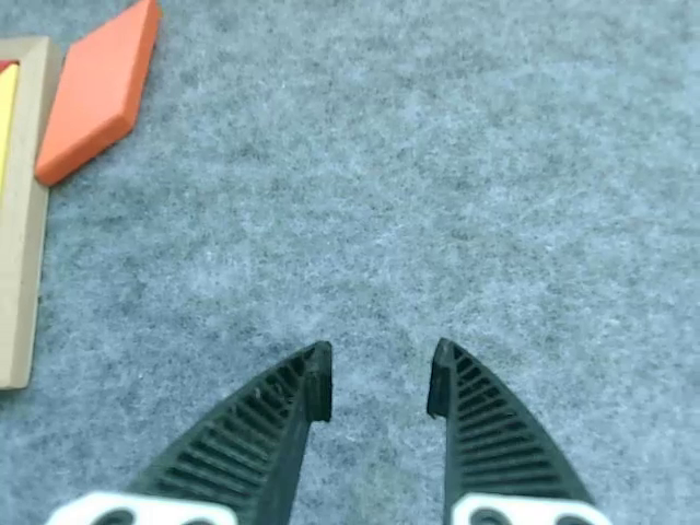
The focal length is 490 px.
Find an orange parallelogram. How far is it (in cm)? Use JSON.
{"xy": [105, 68], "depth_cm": 16.6}
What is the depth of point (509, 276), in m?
0.150
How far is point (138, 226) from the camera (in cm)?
16.0
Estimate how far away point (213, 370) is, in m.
0.147
